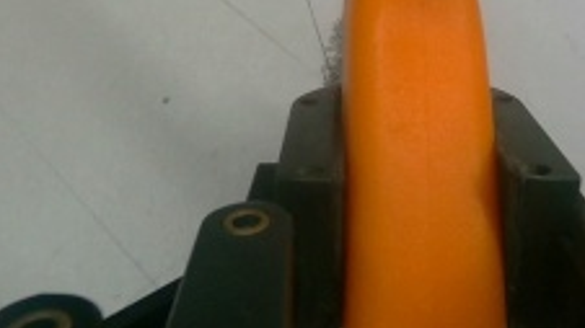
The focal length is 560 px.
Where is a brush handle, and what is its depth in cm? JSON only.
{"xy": [415, 50], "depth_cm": 9.2}
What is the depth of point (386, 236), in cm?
7.8
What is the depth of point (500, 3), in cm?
24.3
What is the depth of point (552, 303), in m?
0.08
